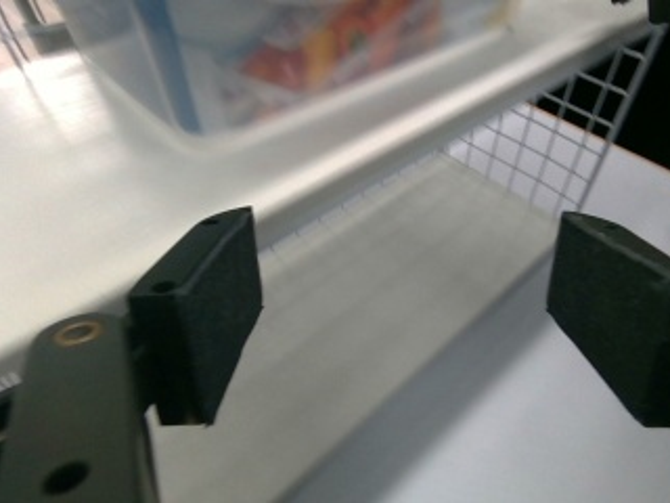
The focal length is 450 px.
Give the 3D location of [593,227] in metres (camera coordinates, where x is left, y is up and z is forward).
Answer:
(-0.054, 0.005, 0.090)

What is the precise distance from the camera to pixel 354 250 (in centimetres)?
37.7

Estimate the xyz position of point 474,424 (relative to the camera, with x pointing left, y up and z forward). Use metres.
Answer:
(-0.091, -0.113, 0.288)

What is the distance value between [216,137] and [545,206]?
0.36m

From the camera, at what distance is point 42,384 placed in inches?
2.52

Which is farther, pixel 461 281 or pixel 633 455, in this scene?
pixel 461 281

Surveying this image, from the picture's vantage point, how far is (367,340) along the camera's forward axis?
317 mm

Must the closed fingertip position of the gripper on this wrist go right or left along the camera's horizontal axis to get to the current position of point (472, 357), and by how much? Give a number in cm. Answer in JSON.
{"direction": "right", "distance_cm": 8.0}

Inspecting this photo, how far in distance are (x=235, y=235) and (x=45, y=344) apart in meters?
0.04

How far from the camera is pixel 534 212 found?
1.318 ft

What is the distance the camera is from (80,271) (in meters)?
0.12

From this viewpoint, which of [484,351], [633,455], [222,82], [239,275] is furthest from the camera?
[484,351]

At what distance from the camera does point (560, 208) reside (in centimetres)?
41.5

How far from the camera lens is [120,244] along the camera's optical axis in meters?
0.13

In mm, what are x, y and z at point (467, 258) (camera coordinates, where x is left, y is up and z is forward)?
(-110, -6, 365)

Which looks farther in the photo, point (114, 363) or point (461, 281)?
point (461, 281)

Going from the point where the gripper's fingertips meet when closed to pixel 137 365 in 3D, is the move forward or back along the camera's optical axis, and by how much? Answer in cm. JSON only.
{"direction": "back", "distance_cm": 3.9}

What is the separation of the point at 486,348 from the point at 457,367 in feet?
0.09

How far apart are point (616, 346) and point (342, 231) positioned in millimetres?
316

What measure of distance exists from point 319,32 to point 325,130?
0.105 ft

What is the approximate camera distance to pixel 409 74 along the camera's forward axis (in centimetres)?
18.6

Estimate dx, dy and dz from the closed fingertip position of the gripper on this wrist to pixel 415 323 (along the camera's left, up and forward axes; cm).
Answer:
(-3.9, -4.6, 21.4)

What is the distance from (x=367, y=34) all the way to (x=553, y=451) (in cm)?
26.3

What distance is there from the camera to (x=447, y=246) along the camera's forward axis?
0.38 metres

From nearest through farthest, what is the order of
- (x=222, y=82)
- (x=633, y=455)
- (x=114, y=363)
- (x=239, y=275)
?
(x=114, y=363) → (x=239, y=275) → (x=222, y=82) → (x=633, y=455)

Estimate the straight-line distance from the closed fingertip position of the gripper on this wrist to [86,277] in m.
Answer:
0.08

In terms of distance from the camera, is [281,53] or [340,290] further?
[340,290]
